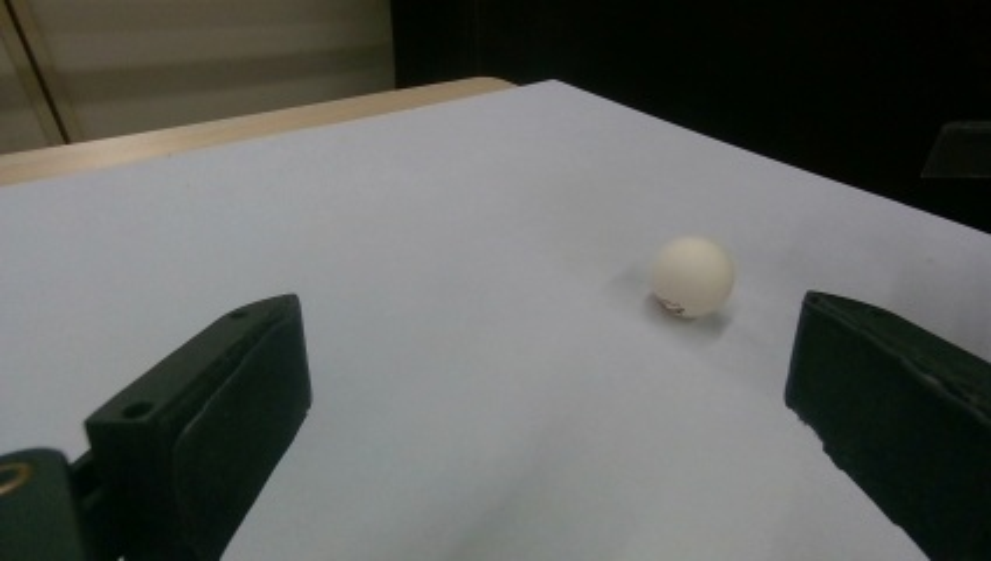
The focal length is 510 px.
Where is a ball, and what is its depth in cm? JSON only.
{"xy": [692, 276], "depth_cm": 23.3}
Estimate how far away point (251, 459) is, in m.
0.07
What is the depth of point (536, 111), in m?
0.48
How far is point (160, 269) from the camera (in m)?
0.24
